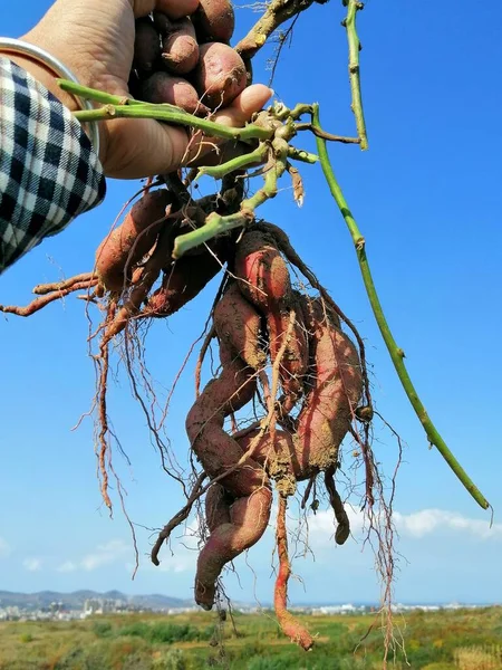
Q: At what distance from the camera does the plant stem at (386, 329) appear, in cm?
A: The depth is 63.1 cm.
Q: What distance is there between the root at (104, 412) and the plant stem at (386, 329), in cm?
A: My estimate is 24.0 cm.
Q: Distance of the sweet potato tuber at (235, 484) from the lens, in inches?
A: 27.3 in from the camera.
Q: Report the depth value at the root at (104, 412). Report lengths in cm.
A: Around 78.3 cm.
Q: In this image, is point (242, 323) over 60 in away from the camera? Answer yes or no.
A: no
